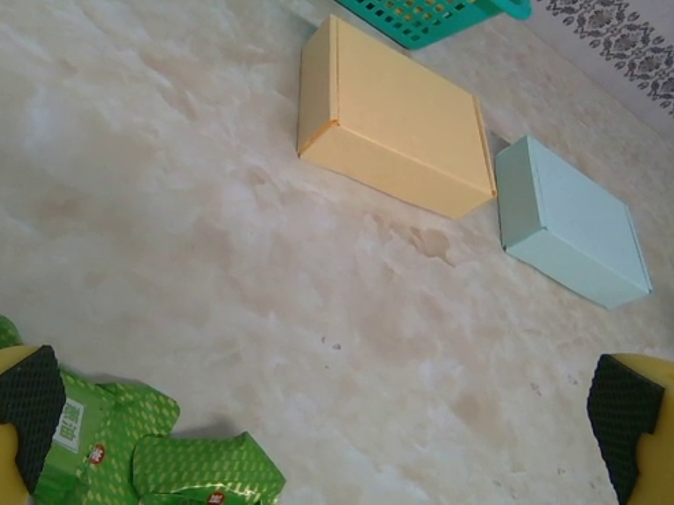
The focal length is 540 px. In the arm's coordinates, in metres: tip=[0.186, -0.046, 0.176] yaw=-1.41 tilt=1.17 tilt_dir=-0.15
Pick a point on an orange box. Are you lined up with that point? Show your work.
Orange box: pixel (393, 117)
Where the gripper would land if lowered vertically: (78, 467)
Error right in the image ≈ 0.145 m
Error up in the image ≈ 0.224 m
Image right, in the arm's axes = (cos(yaw), sin(yaw)) = (cos(-1.41), sin(-1.41)) = (0.160, -0.987)
Image up, in the arm's axes = (-sin(yaw), cos(yaw)) = (0.987, 0.160)
Move = error right × image right + error up × image up = 0.145 × (0.160, -0.987) + 0.224 × (0.987, 0.160) = (0.244, -0.107) m
New position = tip + move = (0.186, -0.046) + (0.244, -0.107) = (0.430, -0.153) m
Distance to move = √(0.244² + (-0.107)²) = 0.266 m
Lined up (within 0.02 m)? 0.266 ≥ 0.02, so no
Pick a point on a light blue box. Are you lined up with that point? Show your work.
Light blue box: pixel (571, 221)
Where the gripper would land if lowered vertically: (78, 467)
Error right in the image ≈ 0.343 m
Error up in the image ≈ 0.210 m
Image right, in the arm's axes = (cos(yaw), sin(yaw)) = (cos(-1.41), sin(-1.41)) = (0.160, -0.987)
Image up, in the arm's axes = (-sin(yaw), cos(yaw)) = (0.987, 0.160)
Move = error right × image right + error up × image up = 0.343 × (0.160, -0.987) + 0.210 × (0.987, 0.160) = (0.262, -0.305) m
New position = tip + move = (0.186, -0.046) + (0.262, -0.305) = (0.448, -0.351) m
Distance to move = √(0.262² + (-0.305)²) = 0.402 m
Lined up (within 0.02 m)? 0.402 ≥ 0.02, so no
